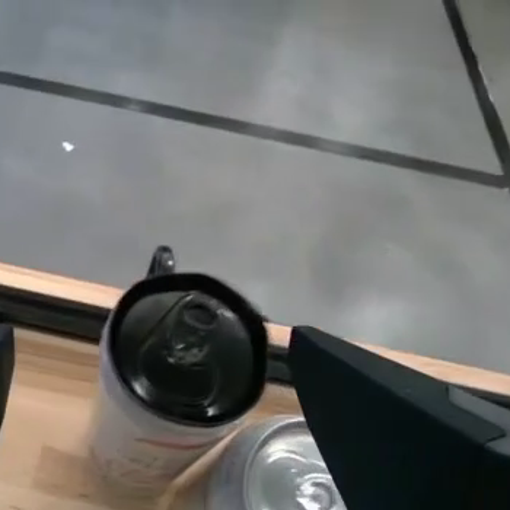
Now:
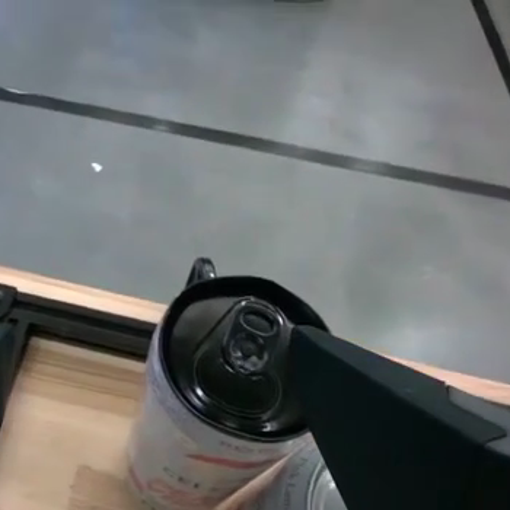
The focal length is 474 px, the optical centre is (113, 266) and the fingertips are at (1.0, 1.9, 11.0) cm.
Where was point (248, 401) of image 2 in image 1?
[190, 389]
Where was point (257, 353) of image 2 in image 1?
[198, 345]
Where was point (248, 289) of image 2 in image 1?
[194, 285]
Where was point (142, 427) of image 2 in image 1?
[98, 412]
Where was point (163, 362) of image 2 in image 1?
[112, 356]
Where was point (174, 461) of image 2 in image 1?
[126, 443]
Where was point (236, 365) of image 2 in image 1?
[178, 357]
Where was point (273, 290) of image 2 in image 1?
[216, 287]
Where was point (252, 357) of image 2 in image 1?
[194, 349]
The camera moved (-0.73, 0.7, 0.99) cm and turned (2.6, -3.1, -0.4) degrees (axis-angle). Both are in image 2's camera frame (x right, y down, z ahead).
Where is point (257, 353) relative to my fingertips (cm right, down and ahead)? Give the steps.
In image 1: (198, 345)
Lens distortion: small
With the camera's turn undone = (198, 345) rotated by (-2.6, 3.1, 0.4) degrees = (225, 369)
Disparity in x = 225 - 257 = -32 px
Pixels from centre = 225 - 113 = 112 px
Depth = (focal length * move right - pixels from centre * move ahead) / disparity = (474 * (-0.73) - 112 * 0.99) / (-32) = (-346.02 - 110.88) / (-32) = -456.9 / (-32) = 14.3 cm
Right of the camera = (x - centre x) * depth / focal length = (257 - 113) * 14.3 / 474 = 4.3 cm
Down from the camera = (y - centre y) * depth / focal length = (353 - 266) * 14.3 / 474 = 2.6 cm
From the fingertips = (right, down, depth) - fingertips = (4.3, 2.6, 14.3) - (1.0, 1.9, 11.0) = (3.3, 0.7, 3.3) cm
Between the fingers? no
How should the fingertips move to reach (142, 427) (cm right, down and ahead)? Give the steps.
In image 1: (98, 412)
Lens distortion: small
With the camera's turn undone = (98, 412) rotated by (-2.6, 3.1, 0.4) degrees = (123, 436)
Disparity in x = 123 - 142 = -19 px
Pixels from centre = 123 - 113 = 10 px
Depth = (focal length * move right - pixels from centre * move ahead) / disparity = (474 * (-0.73) - 10 * 0.99) / (-19) = (-346.02 - 9.9) / (-19) = -355.92 / (-19) = 18.7 cm
Right of the camera = (x - centre x) * depth / focal length = (142 - 113) * 18.7 / 474 = 1.1 cm
Down from the camera = (y - centre y) * depth / focal length = (427 - 266) * 18.7 / 474 = 6.4 cm
From the fingertips = (right, down, depth) - fingertips = (1.1, 6.4, 18.7) - (1.0, 1.9, 11.0) = (0.1, 4.5, 7.7) cm
Between the fingers? no
